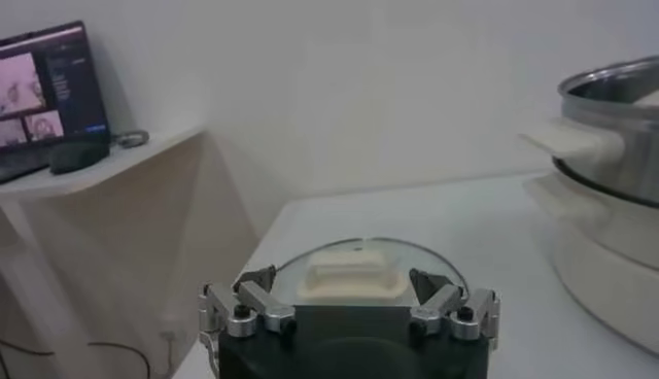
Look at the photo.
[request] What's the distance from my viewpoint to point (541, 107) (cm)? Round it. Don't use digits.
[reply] Sixty-one centimetres.
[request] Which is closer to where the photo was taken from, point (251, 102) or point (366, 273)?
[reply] Point (366, 273).
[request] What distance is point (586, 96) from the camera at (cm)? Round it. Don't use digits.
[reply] Thirty-seven centimetres.
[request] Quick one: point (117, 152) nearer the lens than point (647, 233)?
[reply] No.
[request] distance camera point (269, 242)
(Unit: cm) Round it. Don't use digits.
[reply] Sixty-one centimetres.
